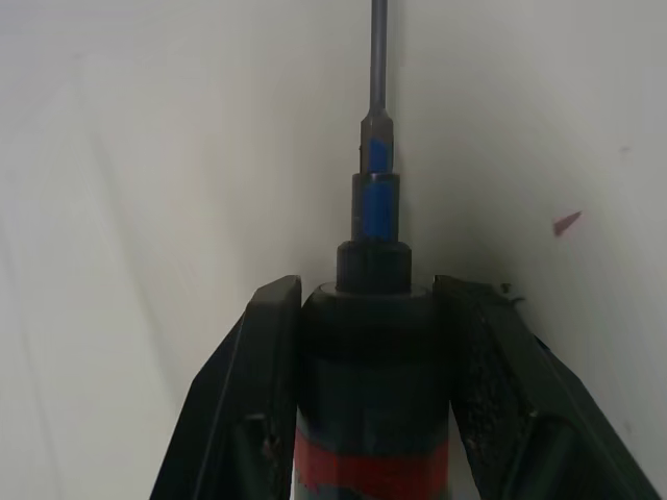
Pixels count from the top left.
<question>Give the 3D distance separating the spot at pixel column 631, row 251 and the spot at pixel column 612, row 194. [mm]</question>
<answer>13 mm</answer>
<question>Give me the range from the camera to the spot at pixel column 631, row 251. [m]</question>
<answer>0.09 m</answer>
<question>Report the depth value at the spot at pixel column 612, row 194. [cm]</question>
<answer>9 cm</answer>
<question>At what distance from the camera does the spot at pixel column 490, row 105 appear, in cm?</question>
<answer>10 cm</answer>
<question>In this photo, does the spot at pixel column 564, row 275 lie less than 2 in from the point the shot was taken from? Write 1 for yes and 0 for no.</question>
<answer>0</answer>
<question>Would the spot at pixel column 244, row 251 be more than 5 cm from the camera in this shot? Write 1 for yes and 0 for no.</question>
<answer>1</answer>
